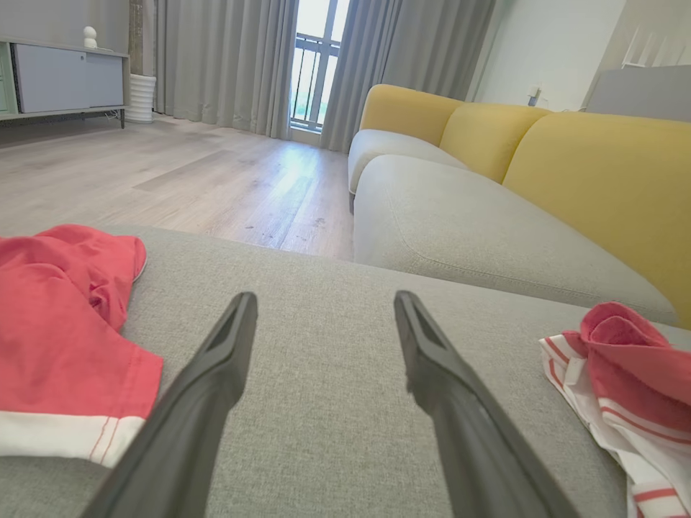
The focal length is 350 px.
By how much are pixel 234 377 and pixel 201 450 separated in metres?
0.02

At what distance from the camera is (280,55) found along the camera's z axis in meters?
3.25

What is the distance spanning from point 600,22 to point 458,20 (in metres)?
1.82

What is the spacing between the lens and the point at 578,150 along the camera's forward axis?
1156mm

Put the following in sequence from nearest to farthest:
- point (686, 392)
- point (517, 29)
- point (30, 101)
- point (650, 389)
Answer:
point (686, 392) → point (650, 389) → point (30, 101) → point (517, 29)

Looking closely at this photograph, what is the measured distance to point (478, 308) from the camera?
37.5 cm

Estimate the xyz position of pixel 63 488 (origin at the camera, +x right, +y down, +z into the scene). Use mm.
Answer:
(-124, 101, 138)

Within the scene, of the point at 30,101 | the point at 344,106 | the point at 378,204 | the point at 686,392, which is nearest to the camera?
the point at 686,392

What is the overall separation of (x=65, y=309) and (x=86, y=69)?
8.222 ft

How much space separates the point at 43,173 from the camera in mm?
1413

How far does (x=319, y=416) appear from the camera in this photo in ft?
0.66

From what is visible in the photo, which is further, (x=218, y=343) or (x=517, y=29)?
(x=517, y=29)

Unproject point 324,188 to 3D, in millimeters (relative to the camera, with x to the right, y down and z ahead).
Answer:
(-129, -436, 2186)

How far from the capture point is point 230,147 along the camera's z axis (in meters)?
2.68

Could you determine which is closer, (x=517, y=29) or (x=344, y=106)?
(x=517, y=29)

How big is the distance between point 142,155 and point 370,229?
1721 millimetres

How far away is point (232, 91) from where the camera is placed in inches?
132.45

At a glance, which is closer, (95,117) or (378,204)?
(378,204)

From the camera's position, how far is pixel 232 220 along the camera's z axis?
4.650 feet

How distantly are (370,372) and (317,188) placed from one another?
6.496 feet

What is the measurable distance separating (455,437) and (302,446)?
0.14 metres

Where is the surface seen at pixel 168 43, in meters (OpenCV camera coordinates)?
(-1.622, -1.987, 3.162)

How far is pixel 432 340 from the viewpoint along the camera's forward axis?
83 mm
